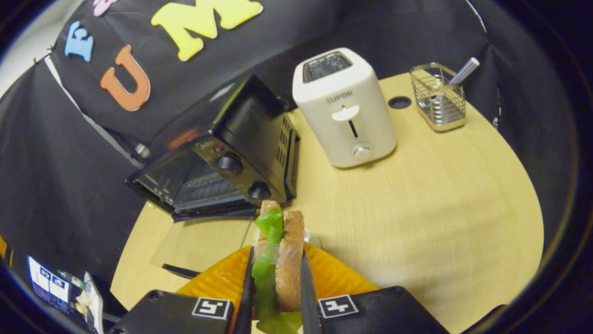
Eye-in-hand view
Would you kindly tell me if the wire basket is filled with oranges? No, it isn't.
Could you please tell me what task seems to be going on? Holding or moving a sandwich
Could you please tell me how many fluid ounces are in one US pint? There are 16 US fluid ounces in one US pint.
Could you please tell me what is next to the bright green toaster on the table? The toaster is actually white, and a small wire basket stands next to it.
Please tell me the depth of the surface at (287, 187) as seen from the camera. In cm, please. 30.9 centimeters
